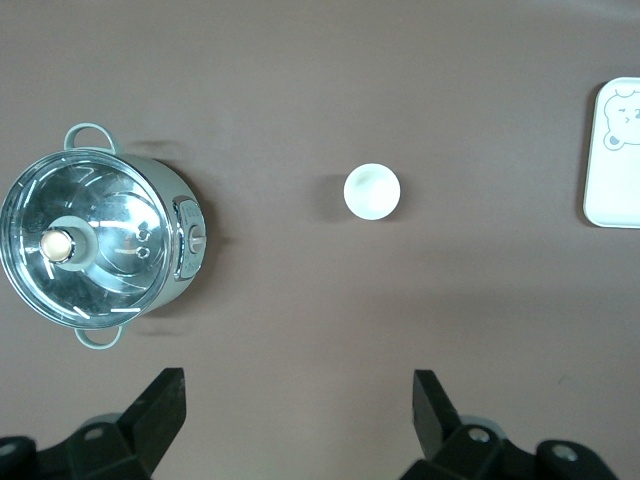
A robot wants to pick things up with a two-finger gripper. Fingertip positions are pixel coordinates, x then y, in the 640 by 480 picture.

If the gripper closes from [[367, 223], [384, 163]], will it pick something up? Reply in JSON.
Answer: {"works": true}

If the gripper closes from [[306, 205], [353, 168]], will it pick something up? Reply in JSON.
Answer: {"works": false, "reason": "finger_hits_object"}

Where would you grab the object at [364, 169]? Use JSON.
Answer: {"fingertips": [[360, 163], [380, 221]]}

